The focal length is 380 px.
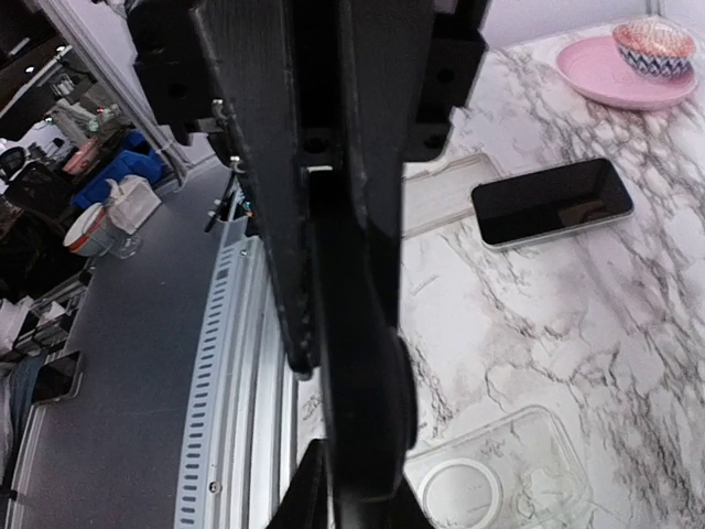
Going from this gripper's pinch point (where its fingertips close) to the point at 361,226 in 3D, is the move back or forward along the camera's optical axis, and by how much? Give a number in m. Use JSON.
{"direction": "back", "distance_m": 0.026}

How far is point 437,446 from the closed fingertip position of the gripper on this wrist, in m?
0.170

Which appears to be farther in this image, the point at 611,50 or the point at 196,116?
the point at 611,50

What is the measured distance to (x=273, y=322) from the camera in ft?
1.214

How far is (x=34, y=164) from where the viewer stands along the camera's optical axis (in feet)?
5.886

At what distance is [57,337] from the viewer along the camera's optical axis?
1.877 ft

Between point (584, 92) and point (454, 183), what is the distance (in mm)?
212

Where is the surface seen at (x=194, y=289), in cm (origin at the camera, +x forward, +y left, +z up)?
(46.4, 19.2, -3.5)

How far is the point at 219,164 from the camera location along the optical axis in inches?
26.56

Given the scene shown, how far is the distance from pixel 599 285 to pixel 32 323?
3.345 ft

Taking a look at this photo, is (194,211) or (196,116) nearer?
(196,116)

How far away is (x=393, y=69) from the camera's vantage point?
0.211 feet

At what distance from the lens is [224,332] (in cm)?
39.1

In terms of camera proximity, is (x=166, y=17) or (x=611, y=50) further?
(x=611, y=50)

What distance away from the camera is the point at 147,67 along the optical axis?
81 millimetres

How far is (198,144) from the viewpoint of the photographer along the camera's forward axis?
27.39 inches

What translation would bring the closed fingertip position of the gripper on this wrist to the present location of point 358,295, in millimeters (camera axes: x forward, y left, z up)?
(-34, -1, 46)

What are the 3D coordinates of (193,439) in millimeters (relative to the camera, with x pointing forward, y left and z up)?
(319, 144, -170)

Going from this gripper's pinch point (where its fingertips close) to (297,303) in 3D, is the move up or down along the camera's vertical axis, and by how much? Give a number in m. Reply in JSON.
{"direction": "up", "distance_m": 0.045}

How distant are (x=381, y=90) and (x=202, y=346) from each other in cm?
38.7

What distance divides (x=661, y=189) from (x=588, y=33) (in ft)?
1.316

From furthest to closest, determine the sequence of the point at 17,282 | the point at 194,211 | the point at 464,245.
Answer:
1. the point at 17,282
2. the point at 194,211
3. the point at 464,245

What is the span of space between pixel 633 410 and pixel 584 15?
681 millimetres

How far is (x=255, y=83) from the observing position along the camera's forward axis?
2.44 inches

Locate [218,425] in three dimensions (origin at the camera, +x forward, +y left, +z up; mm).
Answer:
(317, 115, -151)

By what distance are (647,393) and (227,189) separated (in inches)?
23.32

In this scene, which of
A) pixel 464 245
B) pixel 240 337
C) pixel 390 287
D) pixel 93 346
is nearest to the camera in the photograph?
pixel 390 287
